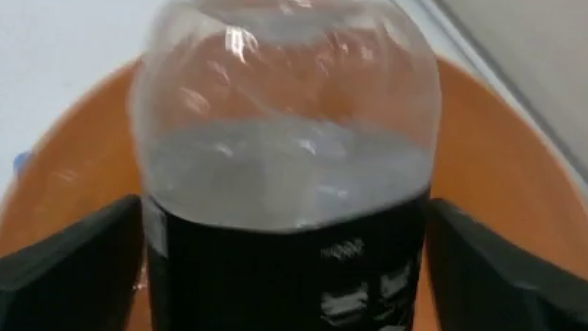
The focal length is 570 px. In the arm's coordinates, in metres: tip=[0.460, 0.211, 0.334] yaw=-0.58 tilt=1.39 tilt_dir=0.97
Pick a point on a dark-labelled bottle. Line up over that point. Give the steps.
Dark-labelled bottle: at (285, 229)
Going straight down, the gripper lands at: (282, 210)
Offset right in the picture ~ -0.002 m
Offset up in the picture ~ -0.016 m
Picture right, in the arm's axes = (cos(yaw), sin(yaw)) = (cos(-0.58), sin(-0.58)) = (0.836, -0.548)
Picture up, in the arm's axes = (-sin(yaw), cos(yaw)) = (0.548, 0.836)
Move = offset right * picture right + offset up * picture up = -0.002 * (0.836, -0.548) + (-0.016) * (0.548, 0.836) = (-0.010, -0.012) m
New position = tip + move = (0.460, 0.211) + (-0.010, -0.012) = (0.450, 0.199) m
Length of the move = sqrt((-0.010)**2 + (-0.012)**2) = 0.016 m
Lined up before the move (within 0.02 m)? 0.016 < 0.02, so yes
